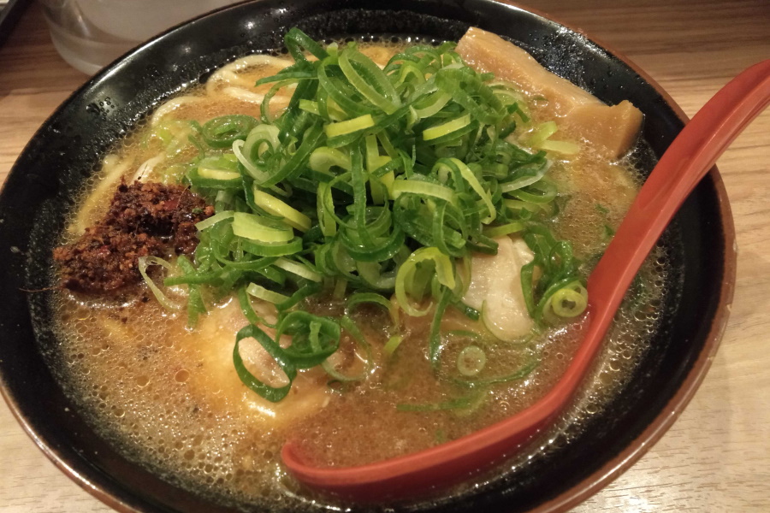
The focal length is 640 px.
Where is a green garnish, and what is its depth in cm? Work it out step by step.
Location: (369, 199)
Edges: (153, 291), (543, 158)
Size in the image = √((543 − 153)² + (291 − 158)²) = 412 px
Real size ≈ 11.8 cm
Distance = focal length × real size ÷ size in the image = 640 × 11.8 ÷ 412 = 18.3 cm
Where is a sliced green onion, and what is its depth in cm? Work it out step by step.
Location: (260, 228)
Edges: (233, 221), (293, 237)
Size in the image = √((293 − 233)² + (237 − 221)²) = 62 px
Real size ≈ 1.8 cm
Distance = focal length × real size ÷ size in the image = 640 × 1.8 ÷ 62 = 18.6 cm
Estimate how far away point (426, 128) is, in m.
0.19
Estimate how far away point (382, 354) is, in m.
0.18
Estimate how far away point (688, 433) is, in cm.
18.6
